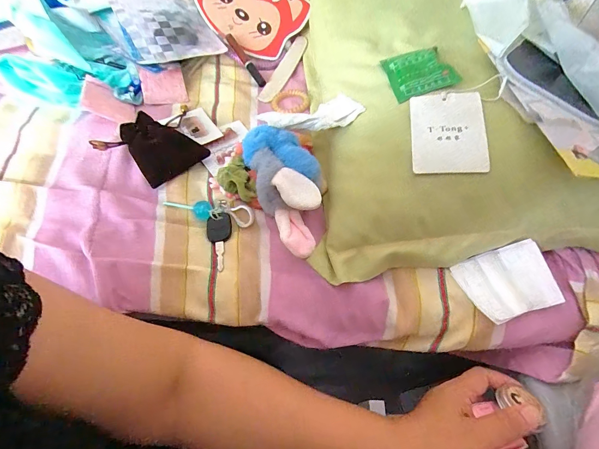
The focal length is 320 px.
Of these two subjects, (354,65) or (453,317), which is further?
(354,65)

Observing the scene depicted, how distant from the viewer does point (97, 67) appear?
0.479 m

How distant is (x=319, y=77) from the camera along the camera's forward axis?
0.456 m

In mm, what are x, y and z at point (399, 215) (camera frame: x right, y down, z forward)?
(93, -8, 295)

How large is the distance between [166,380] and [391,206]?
0.243 metres

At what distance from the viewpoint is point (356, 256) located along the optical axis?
307 millimetres

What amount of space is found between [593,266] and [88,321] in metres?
0.461

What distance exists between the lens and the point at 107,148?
1.244 ft

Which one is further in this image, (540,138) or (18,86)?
(18,86)

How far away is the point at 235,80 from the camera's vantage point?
0.466m

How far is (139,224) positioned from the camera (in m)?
0.331

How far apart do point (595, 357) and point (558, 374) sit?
3.8cm

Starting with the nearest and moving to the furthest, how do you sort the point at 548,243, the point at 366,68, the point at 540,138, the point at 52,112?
the point at 540,138
the point at 548,243
the point at 366,68
the point at 52,112

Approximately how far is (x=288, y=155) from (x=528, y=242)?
9.93 inches

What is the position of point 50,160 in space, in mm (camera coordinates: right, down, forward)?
(-311, -80, 396)

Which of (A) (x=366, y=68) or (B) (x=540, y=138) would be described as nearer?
(B) (x=540, y=138)

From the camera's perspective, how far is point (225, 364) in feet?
0.923

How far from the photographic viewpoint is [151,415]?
239mm

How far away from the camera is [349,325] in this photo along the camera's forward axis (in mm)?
316

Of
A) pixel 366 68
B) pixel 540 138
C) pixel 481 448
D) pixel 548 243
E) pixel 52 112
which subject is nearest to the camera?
pixel 481 448

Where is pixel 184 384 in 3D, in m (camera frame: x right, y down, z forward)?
(-0.094, 0.131, 0.259)

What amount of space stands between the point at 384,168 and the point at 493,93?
0.131 m

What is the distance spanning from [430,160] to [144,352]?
29.7 cm
